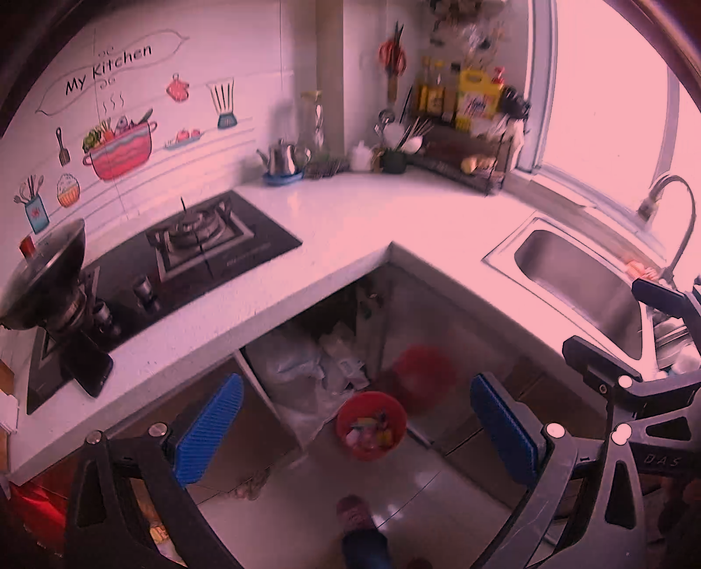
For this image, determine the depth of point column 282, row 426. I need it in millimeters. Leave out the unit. 694
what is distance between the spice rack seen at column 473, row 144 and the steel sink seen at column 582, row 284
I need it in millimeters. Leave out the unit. 541
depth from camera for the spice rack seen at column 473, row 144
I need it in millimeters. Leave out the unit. 694
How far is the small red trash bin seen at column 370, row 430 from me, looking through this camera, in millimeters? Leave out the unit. 896
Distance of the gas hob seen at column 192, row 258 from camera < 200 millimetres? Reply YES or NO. NO
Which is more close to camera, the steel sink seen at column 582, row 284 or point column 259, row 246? point column 259, row 246
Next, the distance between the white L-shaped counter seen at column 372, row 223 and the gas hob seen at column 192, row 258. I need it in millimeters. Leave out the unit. 363
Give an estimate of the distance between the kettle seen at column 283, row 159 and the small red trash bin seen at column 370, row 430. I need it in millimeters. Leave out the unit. 944
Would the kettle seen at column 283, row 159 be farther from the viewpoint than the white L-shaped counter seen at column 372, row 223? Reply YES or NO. YES
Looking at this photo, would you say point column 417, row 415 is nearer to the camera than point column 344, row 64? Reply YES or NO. NO
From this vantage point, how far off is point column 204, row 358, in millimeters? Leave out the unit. 329
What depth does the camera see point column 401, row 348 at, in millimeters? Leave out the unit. 659
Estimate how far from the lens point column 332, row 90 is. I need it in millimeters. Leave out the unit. 659
